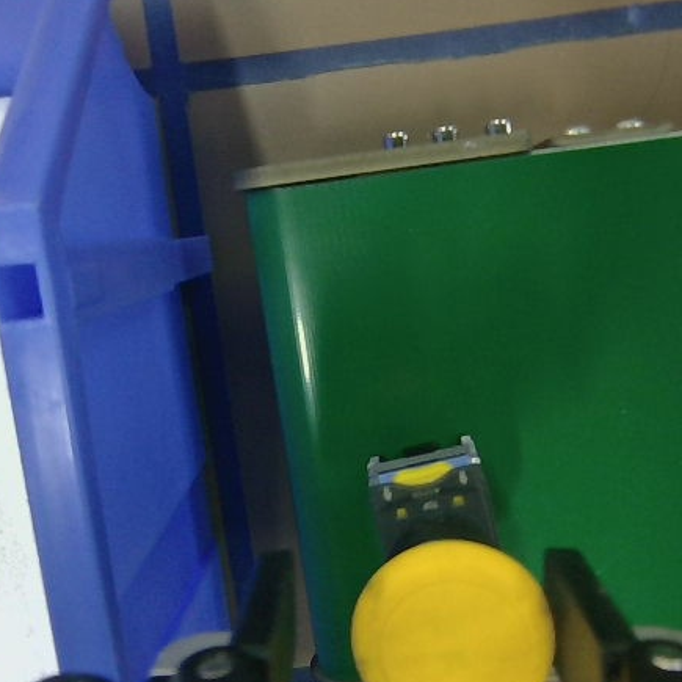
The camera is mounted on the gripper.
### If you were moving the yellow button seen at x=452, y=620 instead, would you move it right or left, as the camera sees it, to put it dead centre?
Left.

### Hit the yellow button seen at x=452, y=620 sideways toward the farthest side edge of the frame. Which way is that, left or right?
Left.

